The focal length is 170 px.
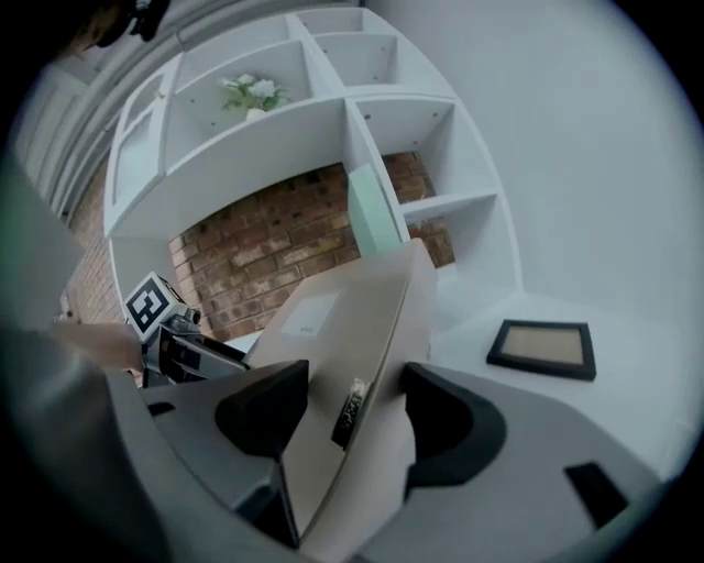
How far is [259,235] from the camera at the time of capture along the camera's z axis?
51.3 cm

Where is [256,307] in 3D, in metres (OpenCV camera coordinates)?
(-0.355, 0.087, 0.541)

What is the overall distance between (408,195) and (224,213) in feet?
2.214

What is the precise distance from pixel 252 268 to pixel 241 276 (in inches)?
2.08

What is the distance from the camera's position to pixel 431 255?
591 mm

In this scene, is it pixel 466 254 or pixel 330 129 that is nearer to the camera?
pixel 330 129

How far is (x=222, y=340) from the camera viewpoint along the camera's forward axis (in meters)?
0.541

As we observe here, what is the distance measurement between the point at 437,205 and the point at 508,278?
0.270m

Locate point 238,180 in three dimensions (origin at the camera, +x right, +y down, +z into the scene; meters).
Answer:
(-0.314, -0.272, 0.347)

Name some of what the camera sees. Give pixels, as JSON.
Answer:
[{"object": "plant", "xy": [248, 92]}]

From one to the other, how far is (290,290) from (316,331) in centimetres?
46.3

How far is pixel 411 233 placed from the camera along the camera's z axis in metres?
0.573

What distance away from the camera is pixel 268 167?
0.357 m

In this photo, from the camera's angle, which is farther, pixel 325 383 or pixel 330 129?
pixel 330 129

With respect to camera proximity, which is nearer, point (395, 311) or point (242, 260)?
point (395, 311)

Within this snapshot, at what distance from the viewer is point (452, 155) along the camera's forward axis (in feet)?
1.121

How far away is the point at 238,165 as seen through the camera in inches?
11.58

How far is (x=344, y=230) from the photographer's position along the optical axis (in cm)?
54.5
